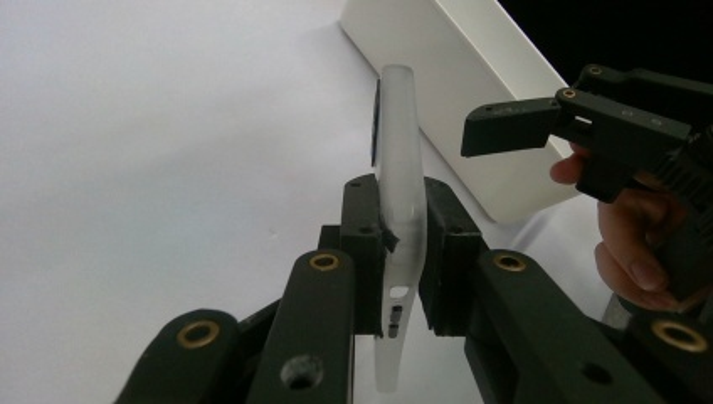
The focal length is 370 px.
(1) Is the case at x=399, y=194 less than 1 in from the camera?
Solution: no
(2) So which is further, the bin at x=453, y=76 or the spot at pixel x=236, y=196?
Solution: the bin at x=453, y=76
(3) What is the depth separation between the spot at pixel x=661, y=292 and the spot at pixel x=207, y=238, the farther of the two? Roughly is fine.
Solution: approximately 2 in
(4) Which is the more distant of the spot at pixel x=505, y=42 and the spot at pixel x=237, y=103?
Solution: the spot at pixel x=505, y=42
